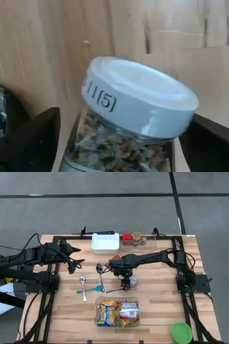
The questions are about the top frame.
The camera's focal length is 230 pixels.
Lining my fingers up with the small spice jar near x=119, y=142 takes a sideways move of 0.3 cm left.
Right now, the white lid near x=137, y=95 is 3.4 cm from the gripper tips.
